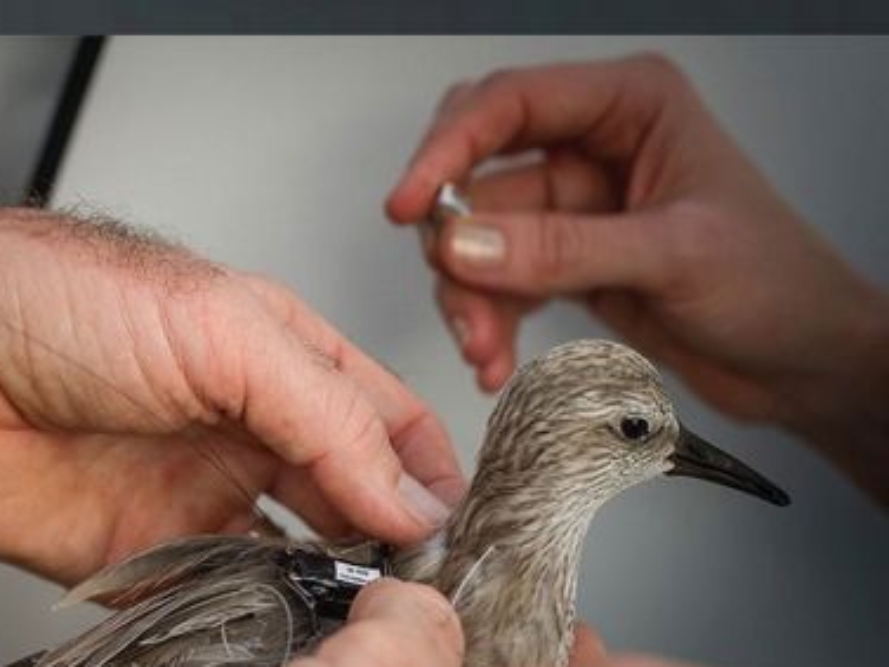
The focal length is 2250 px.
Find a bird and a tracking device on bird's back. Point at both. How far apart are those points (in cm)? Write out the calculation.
Bird: at (239, 630), depth ≈ 51.3 cm
Tracking device on bird's back: at (331, 580), depth ≈ 51.1 cm
Gap across the image ≈ 2.4 cm
Depth gap = 51.3 - 51.1 = 0.2 cm
Distance = sqrt(gap across the image^2 + depth gap^2) = sqrt(2.4^2 + 0.2^2) = 2.4 cm
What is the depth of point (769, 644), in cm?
46.9
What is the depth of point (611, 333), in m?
0.52
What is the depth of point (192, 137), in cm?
52.1
